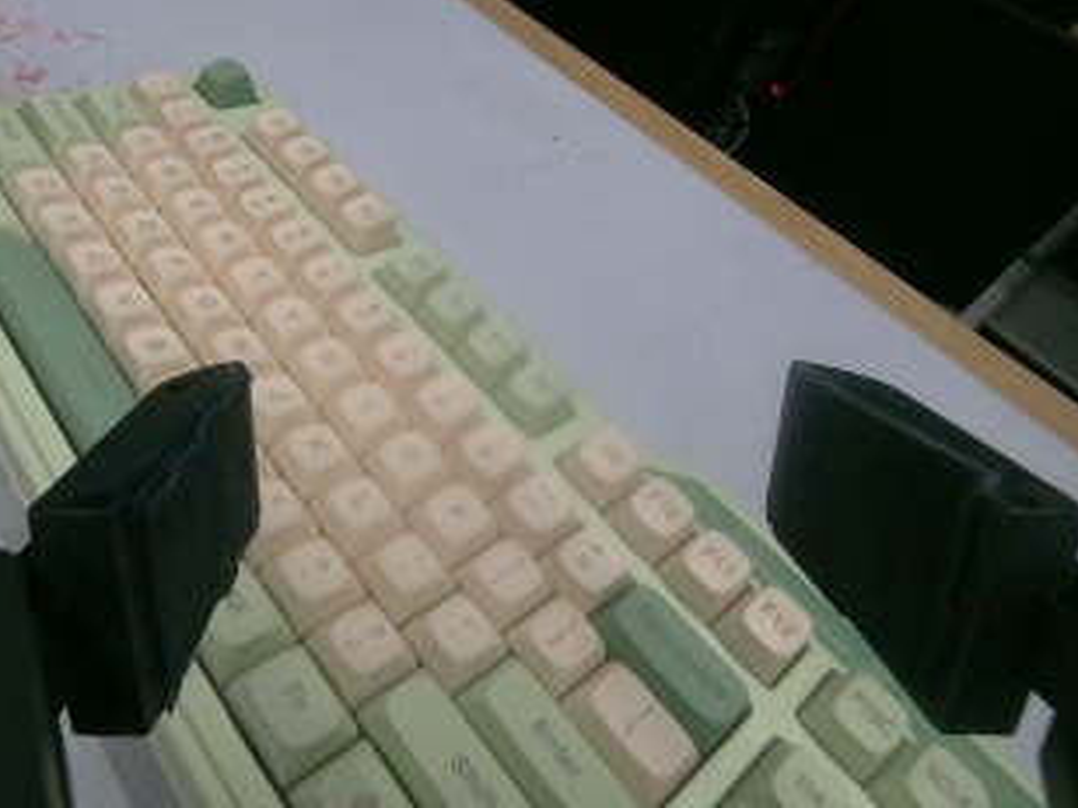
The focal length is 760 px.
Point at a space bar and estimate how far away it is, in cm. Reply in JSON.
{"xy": [64, 358], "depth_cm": 18.7}
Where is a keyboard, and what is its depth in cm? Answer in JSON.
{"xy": [519, 627], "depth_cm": 17.1}
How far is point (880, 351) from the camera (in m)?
0.360
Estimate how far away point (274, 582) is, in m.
0.164
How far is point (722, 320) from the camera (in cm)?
34.3
